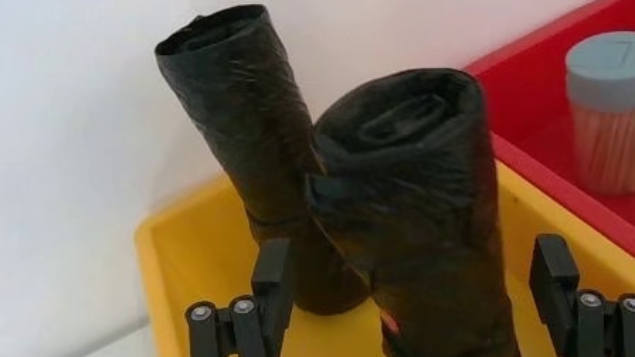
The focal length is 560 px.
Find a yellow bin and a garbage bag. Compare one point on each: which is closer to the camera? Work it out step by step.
Yellow bin: pixel (196, 245), depth ≈ 34.0 cm
Garbage bag: pixel (224, 67), depth ≈ 22.0 cm
Depths: 22.0 < 34.0
Closer to the camera: garbage bag
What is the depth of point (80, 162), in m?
0.31
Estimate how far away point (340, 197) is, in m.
0.15
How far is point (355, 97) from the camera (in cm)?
15.9
